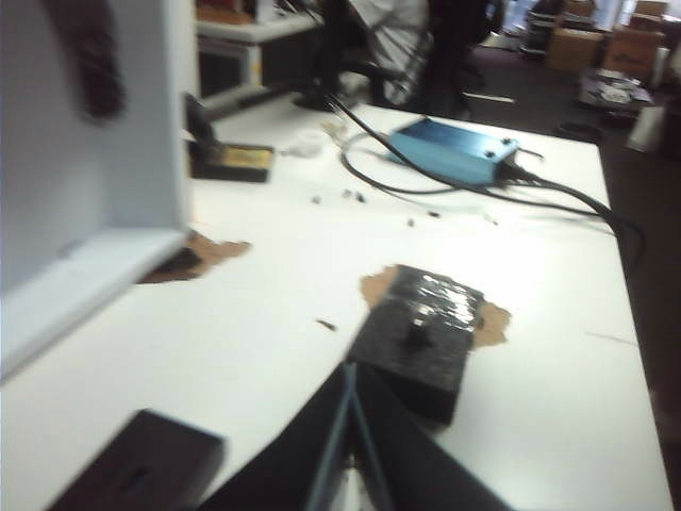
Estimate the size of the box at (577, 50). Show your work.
Physical size ≈ 45.3 cm
Edges: (549, 46), (596, 54)
Size in pixels = √((596 - 549)² + (54 - 46)²) = 48 px
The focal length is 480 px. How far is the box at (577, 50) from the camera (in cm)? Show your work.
Distance = focal length · physical size / size in pixels = 480 · 45.3 / 48 = 453.0 cm
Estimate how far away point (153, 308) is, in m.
0.361
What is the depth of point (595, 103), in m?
4.208
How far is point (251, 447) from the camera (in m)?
0.276
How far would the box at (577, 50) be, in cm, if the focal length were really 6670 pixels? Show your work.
Distance = focal length · physical size / size in pixels = 6670 · 45.3 / 48 = 6294.8 cm
